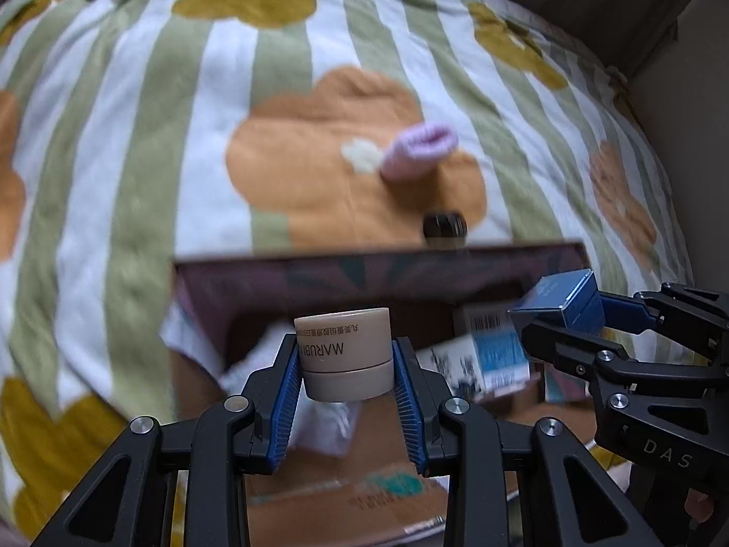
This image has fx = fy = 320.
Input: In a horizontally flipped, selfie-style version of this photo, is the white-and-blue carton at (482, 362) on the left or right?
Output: left
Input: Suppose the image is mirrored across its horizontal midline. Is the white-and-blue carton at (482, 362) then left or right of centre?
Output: right
